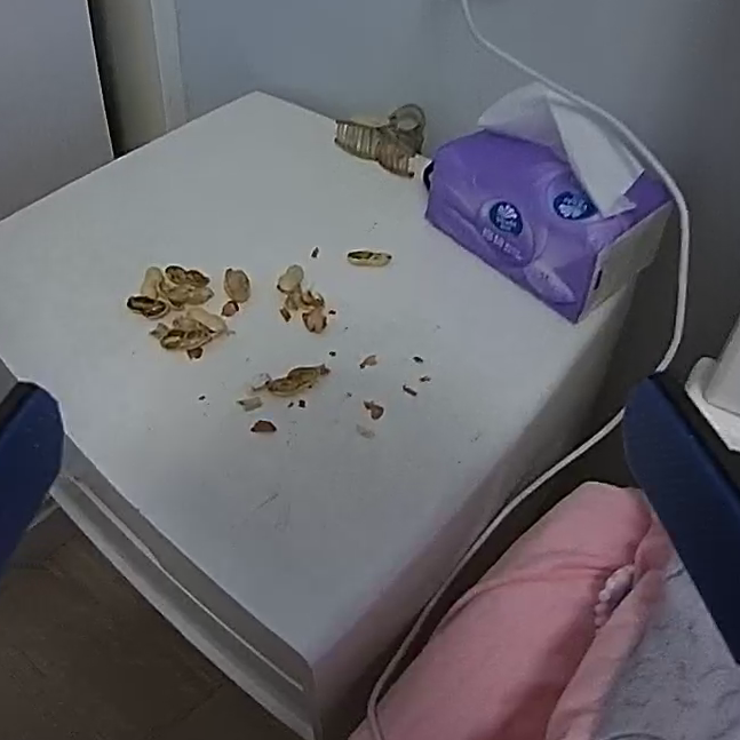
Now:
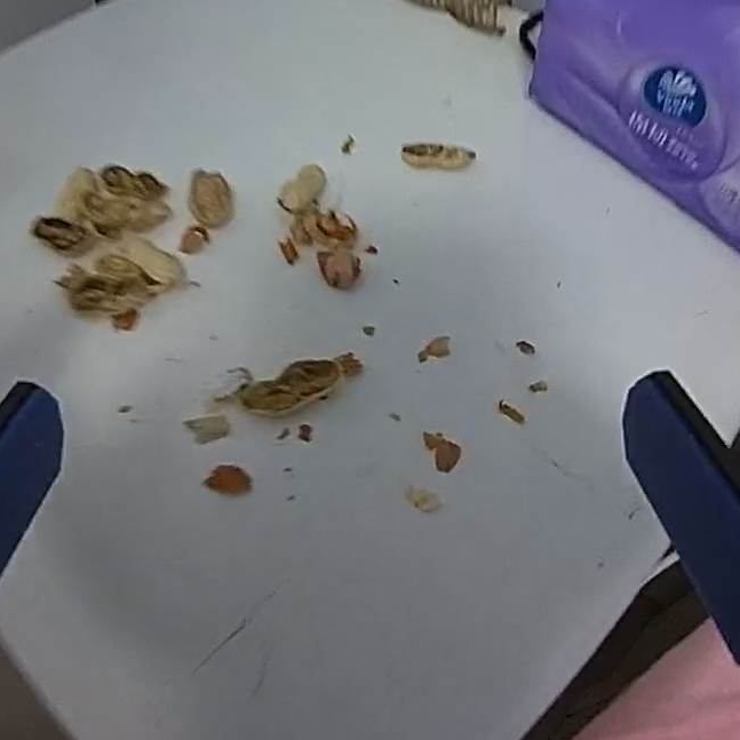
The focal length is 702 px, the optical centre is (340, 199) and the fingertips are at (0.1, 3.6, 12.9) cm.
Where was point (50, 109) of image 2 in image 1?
[117, 226]
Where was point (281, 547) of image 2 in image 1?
[293, 457]
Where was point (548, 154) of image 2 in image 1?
[437, 254]
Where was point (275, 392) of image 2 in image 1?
[284, 384]
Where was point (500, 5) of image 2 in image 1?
[412, 154]
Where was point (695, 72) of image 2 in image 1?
[516, 205]
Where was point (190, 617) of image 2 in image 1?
[246, 492]
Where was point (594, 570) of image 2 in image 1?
[456, 464]
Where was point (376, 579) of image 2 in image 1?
[343, 469]
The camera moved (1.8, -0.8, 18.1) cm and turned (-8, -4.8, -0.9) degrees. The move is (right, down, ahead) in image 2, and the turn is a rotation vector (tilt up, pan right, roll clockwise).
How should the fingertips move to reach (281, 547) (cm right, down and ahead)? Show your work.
Same point in image 1: (293, 457)
Lens distortion: noticeable, but triangulation still works here
With the camera's turn undone = (293, 457) rotated by (8, 4.8, 0.9) degrees = (350, 350)
Shift in y = 350 − 547 = -197 px
Pixels from centre = 350 − 199 = 151 px
Depth = (focal length × move down − pixels from centre × move ahead) ÷ shift = (702 × (-0.8) − 151 × 18.1) ÷ (-197) = (-561.6 − 2733.1) ÷ (-197) = -3294.7 ÷ (-197) = 16.7 cm
Right of the camera ≈ -1.5 cm
Down from the camera ≈ 9.1 cm
From the fingertips = (right, down, depth) − fingertips = (-1.5, 9.1, 16.7) − (0.1, 3.6, 12.9) = (-1.6, 5.5, 3.8) cm
Is that point where the fingertips would close? no
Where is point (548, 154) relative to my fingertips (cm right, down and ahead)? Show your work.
Same point in image 1: (437, 254)
Lens distortion: too large to triangulate
Estimated depth ≈ 26.6 cm
Right of the camera ≈ 8.1 cm
Down from the camera ≈ -1.7 cm
From the fingertips = (right, down, depth) − fingertips = (8.1, -1.7, 26.6) − (0.1, 3.6, 12.9) = (8.0, -5.3, 13.7) cm
Is that point where the fingertips would close? no
